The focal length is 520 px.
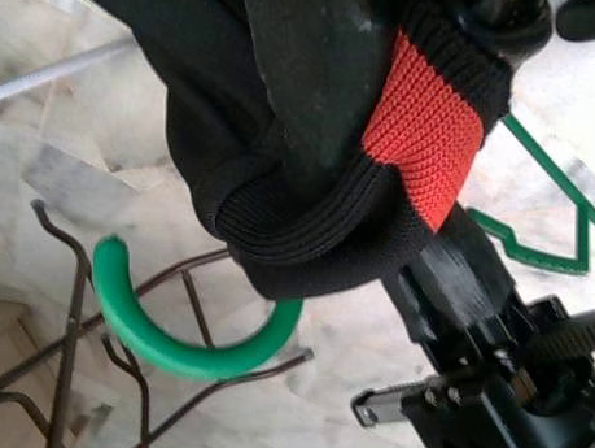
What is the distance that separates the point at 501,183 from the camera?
96.5 cm

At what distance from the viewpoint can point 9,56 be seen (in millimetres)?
1042

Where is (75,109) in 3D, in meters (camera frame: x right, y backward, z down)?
(-0.437, -1.067, -0.225)

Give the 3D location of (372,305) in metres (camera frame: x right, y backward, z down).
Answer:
(0.178, -1.213, 0.193)

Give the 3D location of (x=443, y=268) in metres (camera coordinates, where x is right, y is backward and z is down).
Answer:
(0.058, -0.200, 0.017)

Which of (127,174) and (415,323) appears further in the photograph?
(127,174)

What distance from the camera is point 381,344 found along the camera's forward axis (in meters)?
1.287

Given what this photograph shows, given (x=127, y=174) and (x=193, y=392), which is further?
(x=193, y=392)

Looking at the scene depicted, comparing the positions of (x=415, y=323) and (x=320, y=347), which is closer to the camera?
(x=415, y=323)

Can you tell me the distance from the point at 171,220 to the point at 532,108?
0.768 metres

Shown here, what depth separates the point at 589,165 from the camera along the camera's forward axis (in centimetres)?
86.8

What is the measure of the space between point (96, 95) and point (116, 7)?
0.941m

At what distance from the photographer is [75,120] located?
1.082 metres

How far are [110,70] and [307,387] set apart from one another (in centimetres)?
94.8

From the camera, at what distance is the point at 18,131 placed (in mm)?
1138

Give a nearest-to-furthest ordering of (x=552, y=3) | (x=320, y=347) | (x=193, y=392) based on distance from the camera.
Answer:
1. (x=552, y=3)
2. (x=320, y=347)
3. (x=193, y=392)

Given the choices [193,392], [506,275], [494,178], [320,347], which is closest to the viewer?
[506,275]

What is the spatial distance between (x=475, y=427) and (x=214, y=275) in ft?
3.639

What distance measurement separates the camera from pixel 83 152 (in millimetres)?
1125

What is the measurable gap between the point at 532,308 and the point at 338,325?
1093mm

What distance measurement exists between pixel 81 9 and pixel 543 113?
2.686ft

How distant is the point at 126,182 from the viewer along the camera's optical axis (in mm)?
1140

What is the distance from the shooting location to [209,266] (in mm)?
1242
